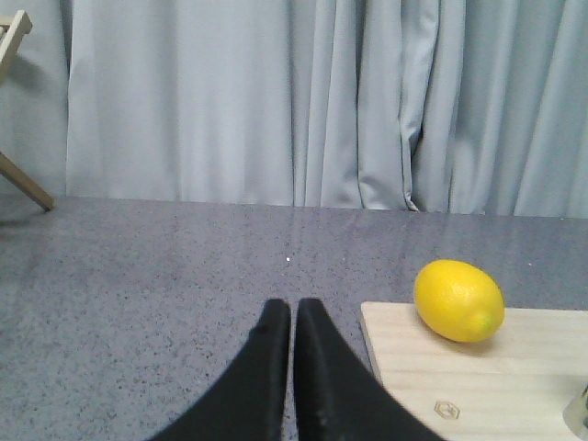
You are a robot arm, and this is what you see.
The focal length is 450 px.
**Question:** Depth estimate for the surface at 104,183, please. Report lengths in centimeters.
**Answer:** Approx. 73.1 cm.

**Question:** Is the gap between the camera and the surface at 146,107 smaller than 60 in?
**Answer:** Yep.

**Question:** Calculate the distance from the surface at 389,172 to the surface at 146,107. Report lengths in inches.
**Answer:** Approx. 15.4 in.

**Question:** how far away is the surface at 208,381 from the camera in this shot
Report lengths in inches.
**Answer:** Approx. 14.2 in.

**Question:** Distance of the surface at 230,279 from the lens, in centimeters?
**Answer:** Approx. 51.4 cm.

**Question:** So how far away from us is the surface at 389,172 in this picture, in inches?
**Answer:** Approx. 28.9 in.

